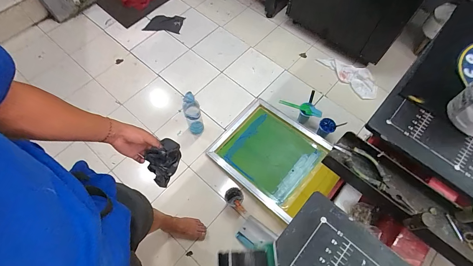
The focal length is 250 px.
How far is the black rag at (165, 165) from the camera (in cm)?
66.3
